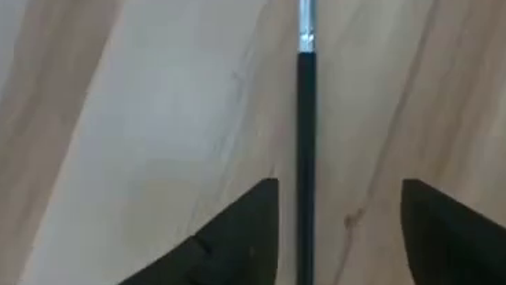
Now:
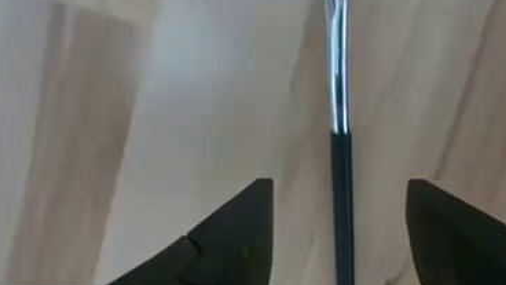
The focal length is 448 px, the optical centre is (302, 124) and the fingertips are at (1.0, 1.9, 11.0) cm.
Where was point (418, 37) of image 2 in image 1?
out of view
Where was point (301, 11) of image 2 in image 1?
out of view
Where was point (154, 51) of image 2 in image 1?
out of view
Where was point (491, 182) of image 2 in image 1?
[449, 129]
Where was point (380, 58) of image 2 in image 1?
out of view
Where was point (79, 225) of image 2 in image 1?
[43, 139]
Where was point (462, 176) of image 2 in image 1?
[421, 121]
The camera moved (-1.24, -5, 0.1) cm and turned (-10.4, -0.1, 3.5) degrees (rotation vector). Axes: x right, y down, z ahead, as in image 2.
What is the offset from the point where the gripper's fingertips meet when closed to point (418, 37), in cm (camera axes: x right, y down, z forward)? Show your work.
Same point in image 1: out of view, so can't triangulate
Depth by eye ≈ 13.6 cm
Right of the camera = (x − centre x) × depth ÷ focal length = (418 − 302) × 13.6 ÷ 448 = 3.5 cm
Down from the camera = (y − centre y) × depth ÷ focal length = (37 − 124) × 13.6 ÷ 448 = -2.6 cm
Offset = (right, down, depth) − fingertips = (3.5, -2.6, 13.6) − (1.0, 1.9, 11.0) = (2.5, -4.5, 2.6) cm
Between the fingers? no
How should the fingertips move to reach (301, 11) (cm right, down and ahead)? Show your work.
Same point in image 1: out of view, so can't triangulate
Depth by eye ≈ 13.3 cm
Right of the camera = (x − centre x) × depth ÷ focal length = (301 − 302) × 13.3 ÷ 448 = 0.0 cm
Down from the camera = (y − centre y) × depth ÷ focal length = (11 − 124) × 13.3 ÷ 448 = -3.4 cm
Offset = (right, down, depth) − fingertips = (0.0, -3.4, 13.3) − (1.0, 1.9, 11.0) = (-1.0, -5.3, 2.3) cm
Between the fingers? no
